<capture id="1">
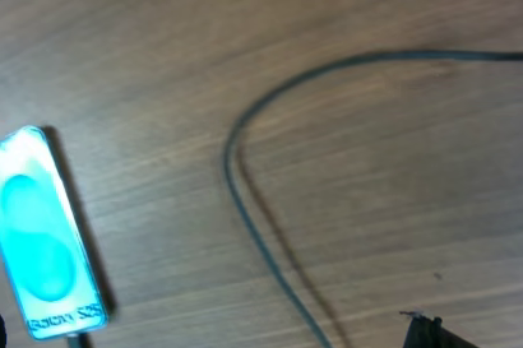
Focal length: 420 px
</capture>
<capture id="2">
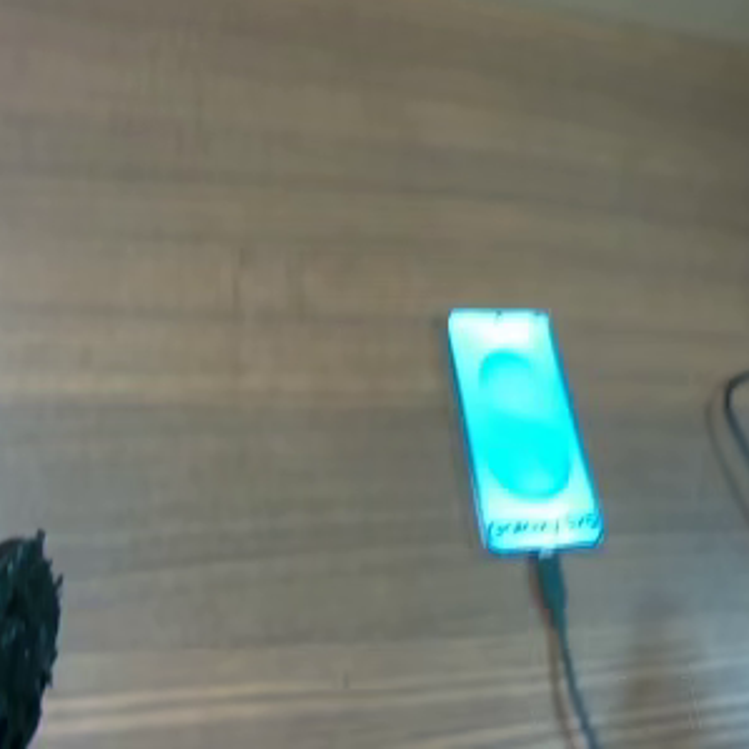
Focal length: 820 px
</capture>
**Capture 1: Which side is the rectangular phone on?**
Left.

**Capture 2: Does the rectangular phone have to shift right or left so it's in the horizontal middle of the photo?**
Left.

